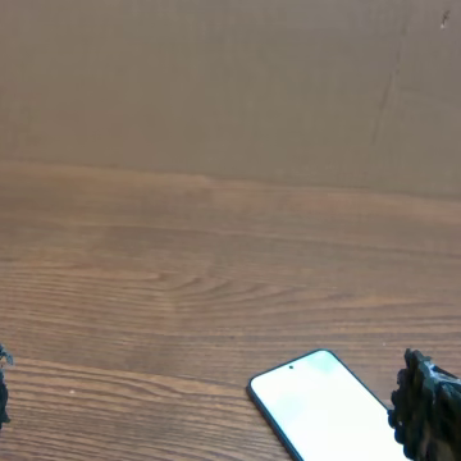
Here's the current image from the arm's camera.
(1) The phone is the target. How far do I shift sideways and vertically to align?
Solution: Right 0.079 meters; down 0.154 meters.
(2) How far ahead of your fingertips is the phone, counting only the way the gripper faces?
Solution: 0.120 meters.
